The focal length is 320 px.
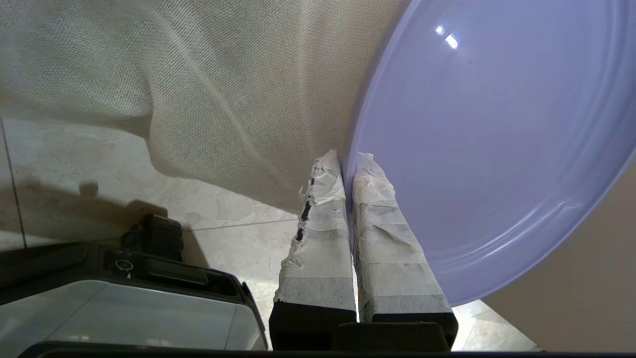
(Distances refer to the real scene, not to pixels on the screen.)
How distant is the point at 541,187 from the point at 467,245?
58 millimetres

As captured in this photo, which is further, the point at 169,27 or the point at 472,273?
the point at 472,273

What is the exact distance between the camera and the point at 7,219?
1.665 feet

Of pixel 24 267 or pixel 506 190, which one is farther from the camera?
pixel 24 267

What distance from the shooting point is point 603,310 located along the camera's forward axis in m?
0.21

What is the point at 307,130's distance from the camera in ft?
0.47

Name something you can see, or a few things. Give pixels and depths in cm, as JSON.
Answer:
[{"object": "plate", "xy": [487, 148], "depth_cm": 17.7}]

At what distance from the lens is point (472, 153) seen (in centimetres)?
17.5

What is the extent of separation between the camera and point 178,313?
0.44 metres

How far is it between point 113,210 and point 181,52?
0.57 m

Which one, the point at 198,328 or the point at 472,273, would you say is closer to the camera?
the point at 472,273

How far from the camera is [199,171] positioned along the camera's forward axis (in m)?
0.16

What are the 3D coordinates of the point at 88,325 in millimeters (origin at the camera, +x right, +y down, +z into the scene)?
(-276, 169, 383)

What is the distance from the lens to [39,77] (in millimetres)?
109

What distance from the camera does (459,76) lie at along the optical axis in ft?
0.50

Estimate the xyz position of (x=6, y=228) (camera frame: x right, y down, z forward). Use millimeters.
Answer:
(-501, 71, 513)

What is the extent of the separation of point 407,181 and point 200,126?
0.339 ft

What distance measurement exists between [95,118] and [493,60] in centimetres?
18.0
